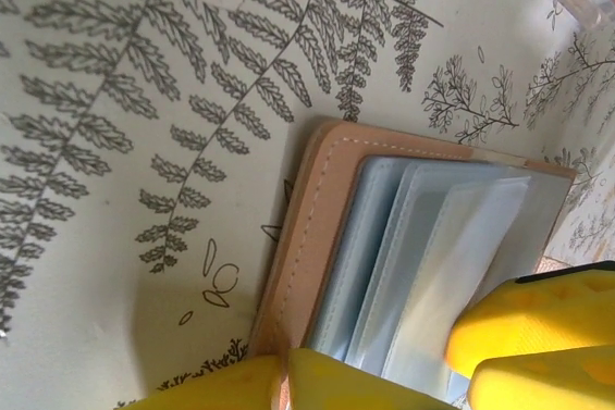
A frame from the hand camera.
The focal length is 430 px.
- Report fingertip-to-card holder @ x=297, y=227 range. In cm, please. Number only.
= 3.5
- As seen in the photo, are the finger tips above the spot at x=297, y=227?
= no
